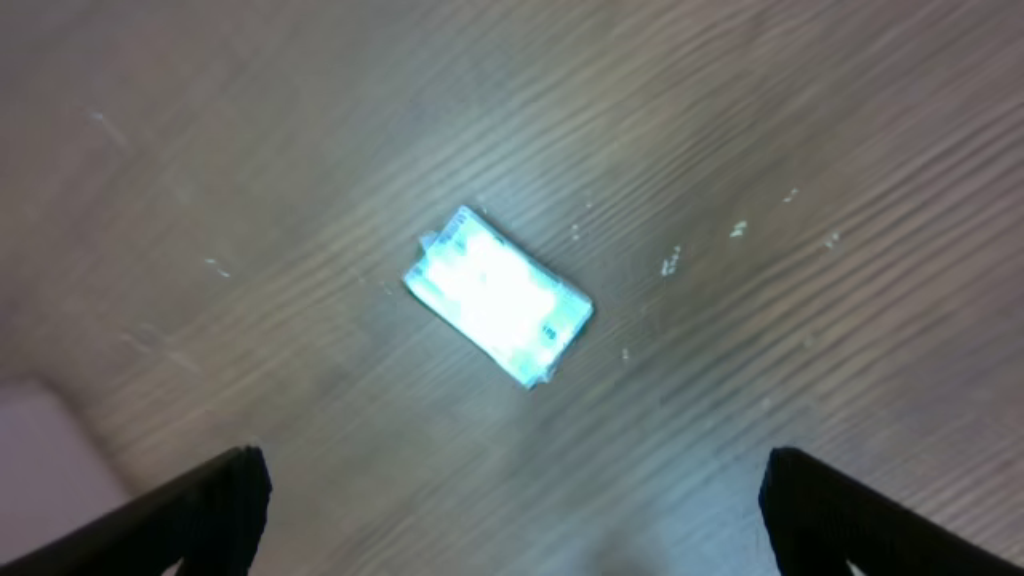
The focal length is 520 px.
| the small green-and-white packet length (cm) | 10.2 |
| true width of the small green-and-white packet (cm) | 5.1 |
